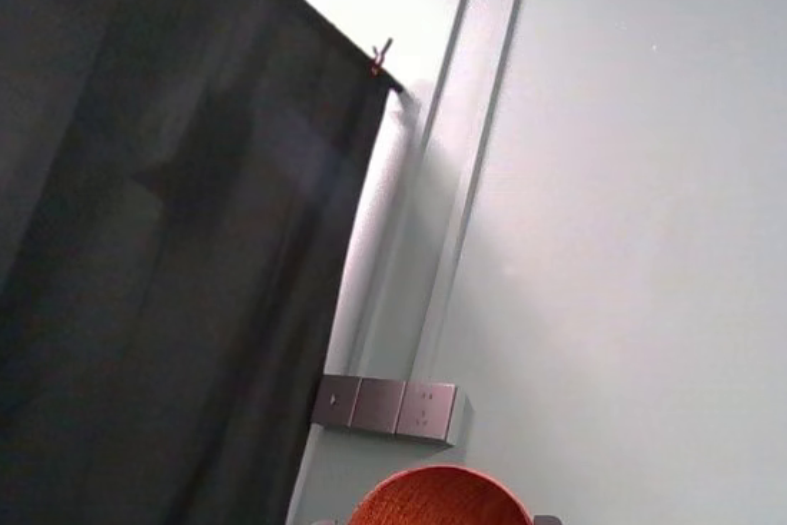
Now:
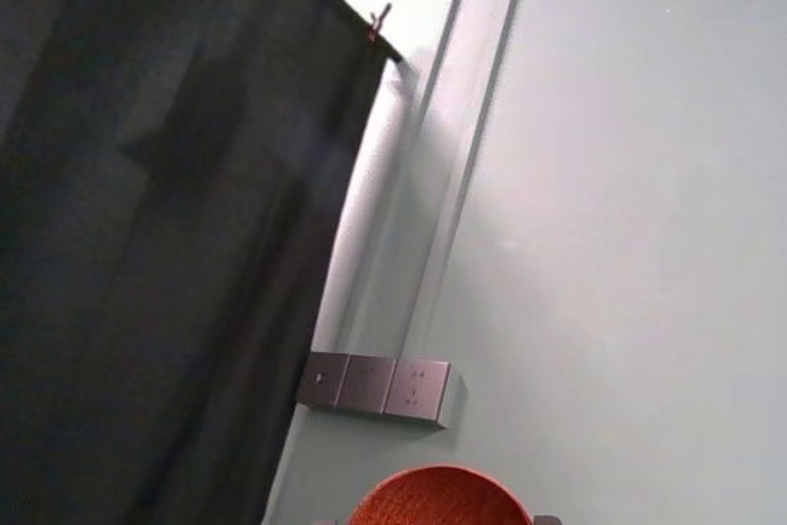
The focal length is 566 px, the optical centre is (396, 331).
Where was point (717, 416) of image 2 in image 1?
[706, 433]
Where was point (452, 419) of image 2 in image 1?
[460, 438]
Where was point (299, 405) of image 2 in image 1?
[315, 425]
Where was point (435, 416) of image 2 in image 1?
[444, 435]
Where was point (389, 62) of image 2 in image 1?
[392, 92]
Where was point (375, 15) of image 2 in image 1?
[377, 49]
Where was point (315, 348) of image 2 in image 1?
[328, 371]
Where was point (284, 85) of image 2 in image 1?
[294, 120]
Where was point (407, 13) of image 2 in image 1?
[408, 44]
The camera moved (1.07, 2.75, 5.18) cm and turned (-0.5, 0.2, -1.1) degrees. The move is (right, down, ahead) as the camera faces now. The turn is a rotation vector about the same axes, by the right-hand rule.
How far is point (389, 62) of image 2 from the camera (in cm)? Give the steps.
In image 1: (392, 92)
Lens distortion: small
With the camera's turn undone = (392, 92) rotated by (0.5, -0.2, 1.1) degrees = (395, 86)
Parallax in y = 86 - 62 = 24 px
Pixels from centre = 86 - 331 = -245 px
Depth = (focal length * move down - pixels from centre * move ahead) / parallax = (566 * 2.75 - (-245) * 5.18) / 24 = (1556.5 - (-1269.1)) / 24 = 2825.6 / 24 = 117.7 cm
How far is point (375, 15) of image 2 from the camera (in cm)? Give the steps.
In image 1: (377, 49)
Lens distortion: small
With the camera's turn undone = (377, 49) rotated by (0.5, -0.2, 1.1) degrees = (380, 42)
Parallax in y = 42 - 15 = 27 px
Pixels from centre = 42 - 331 = -289 px
Depth = (focal length * move down - pixels from centre * move ahead) / parallax = (566 * 2.75 - (-289) * 5.18) / 27 = (1556.5 - (-1497.02)) / 27 = 3053.52 / 27 = 113.1 cm
